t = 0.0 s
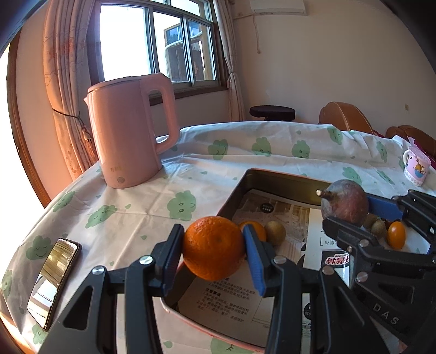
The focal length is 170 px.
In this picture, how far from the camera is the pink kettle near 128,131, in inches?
10.5

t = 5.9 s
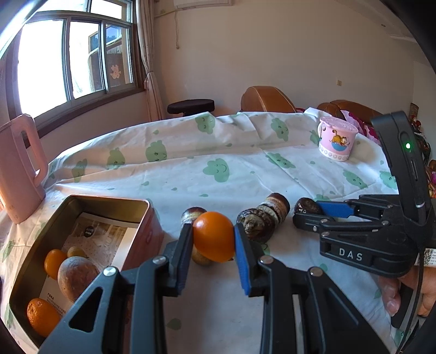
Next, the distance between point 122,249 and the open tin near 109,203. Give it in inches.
2.3

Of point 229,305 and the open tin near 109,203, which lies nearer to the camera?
point 229,305

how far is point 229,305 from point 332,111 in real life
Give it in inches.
101.6

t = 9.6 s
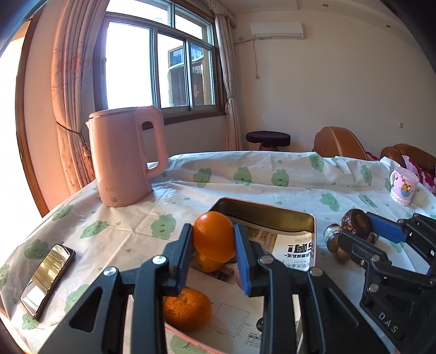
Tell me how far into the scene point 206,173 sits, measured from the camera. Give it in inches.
15.8

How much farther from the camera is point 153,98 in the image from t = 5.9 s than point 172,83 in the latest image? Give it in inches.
17.5

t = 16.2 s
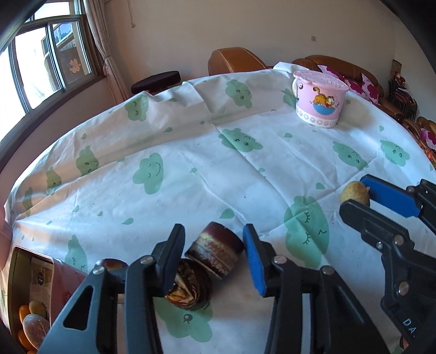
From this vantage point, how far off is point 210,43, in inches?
60.8

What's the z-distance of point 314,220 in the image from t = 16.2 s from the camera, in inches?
5.0

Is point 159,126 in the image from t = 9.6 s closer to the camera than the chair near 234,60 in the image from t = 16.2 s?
yes

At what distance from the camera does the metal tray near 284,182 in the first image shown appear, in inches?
8.4

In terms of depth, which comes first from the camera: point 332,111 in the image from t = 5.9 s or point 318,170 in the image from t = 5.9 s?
point 318,170 in the image from t = 5.9 s

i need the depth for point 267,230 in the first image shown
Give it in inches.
6.5

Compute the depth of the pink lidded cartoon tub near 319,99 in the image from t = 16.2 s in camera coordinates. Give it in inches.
7.7

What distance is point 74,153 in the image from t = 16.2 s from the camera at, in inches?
8.2

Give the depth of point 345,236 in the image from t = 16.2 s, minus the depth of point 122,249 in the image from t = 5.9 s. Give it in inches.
-1.8

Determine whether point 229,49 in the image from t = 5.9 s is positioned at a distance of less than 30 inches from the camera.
no

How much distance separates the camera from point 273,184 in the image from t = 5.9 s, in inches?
9.5

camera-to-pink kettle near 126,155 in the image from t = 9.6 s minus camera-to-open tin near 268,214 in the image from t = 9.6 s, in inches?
3.0

